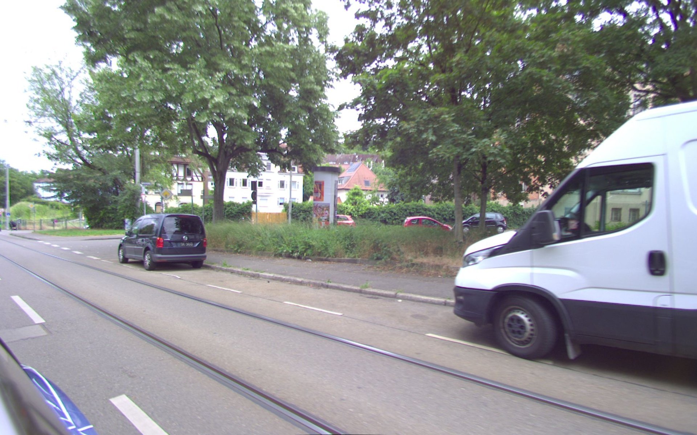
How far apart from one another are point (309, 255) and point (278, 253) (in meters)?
1.56

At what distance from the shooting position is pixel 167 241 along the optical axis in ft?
36.9

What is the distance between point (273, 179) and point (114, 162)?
101ft

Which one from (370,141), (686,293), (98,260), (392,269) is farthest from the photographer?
(98,260)

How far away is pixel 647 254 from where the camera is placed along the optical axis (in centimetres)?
324

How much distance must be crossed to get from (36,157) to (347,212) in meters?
30.1

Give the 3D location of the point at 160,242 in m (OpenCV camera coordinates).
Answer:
(-5.55, 0.78, 10.99)

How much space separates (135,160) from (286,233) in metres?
30.5

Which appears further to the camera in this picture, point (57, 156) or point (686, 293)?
point (57, 156)

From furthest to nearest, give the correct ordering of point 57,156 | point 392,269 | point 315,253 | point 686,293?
point 57,156 > point 315,253 > point 392,269 > point 686,293

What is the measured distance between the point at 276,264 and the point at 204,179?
52.6 metres

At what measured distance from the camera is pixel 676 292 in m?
3.11

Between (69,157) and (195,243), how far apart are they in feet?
96.9

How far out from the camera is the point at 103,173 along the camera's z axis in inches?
1466

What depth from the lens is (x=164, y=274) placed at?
10841 mm

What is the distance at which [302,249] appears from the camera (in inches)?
499

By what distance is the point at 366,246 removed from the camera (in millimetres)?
11155

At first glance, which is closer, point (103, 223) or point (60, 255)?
point (60, 255)

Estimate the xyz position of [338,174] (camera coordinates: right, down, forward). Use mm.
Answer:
(-285, -2278, 20314)

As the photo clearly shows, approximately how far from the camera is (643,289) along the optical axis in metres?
3.25

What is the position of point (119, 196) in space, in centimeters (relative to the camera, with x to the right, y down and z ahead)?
(-2100, -182, 3401)

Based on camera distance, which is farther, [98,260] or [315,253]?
[98,260]

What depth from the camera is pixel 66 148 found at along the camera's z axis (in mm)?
33418
